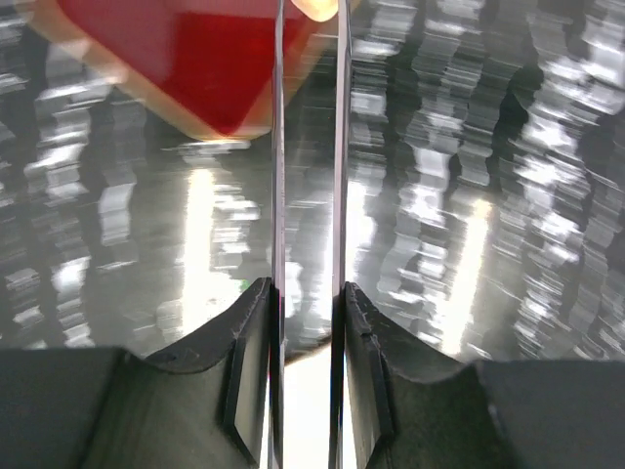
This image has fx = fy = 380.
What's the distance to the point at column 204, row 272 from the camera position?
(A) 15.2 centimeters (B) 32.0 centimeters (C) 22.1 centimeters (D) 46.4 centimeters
B
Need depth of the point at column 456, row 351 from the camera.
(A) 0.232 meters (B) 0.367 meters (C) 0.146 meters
B
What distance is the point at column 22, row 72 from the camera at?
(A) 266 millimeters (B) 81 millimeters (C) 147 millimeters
A
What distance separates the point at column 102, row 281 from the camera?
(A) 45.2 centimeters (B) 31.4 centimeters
B
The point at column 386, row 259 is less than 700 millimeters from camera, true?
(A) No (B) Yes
B
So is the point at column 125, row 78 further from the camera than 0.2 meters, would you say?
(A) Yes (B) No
A
